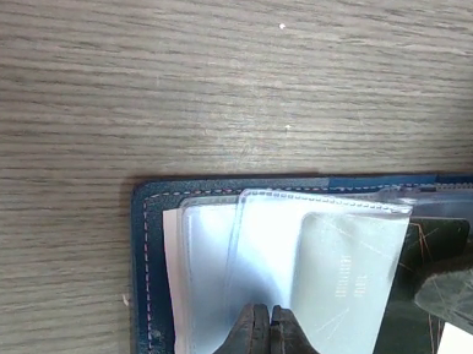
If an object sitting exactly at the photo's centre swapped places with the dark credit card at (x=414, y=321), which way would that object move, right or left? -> right
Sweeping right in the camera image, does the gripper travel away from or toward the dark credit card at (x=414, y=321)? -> toward
